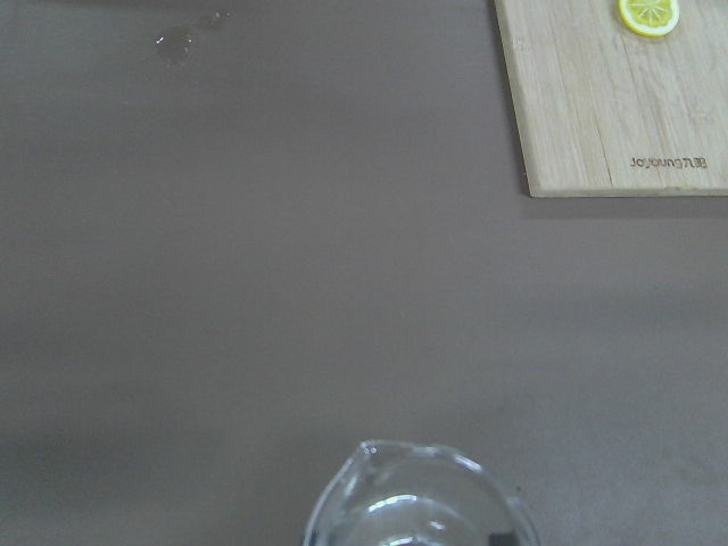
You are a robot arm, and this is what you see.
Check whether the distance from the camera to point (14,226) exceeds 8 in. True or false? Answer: True
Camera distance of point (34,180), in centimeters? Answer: 39.2 cm from the camera.
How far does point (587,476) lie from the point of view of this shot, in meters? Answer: 0.370 m.
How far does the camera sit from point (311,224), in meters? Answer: Around 0.407 m.
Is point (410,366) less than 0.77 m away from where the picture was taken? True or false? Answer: True
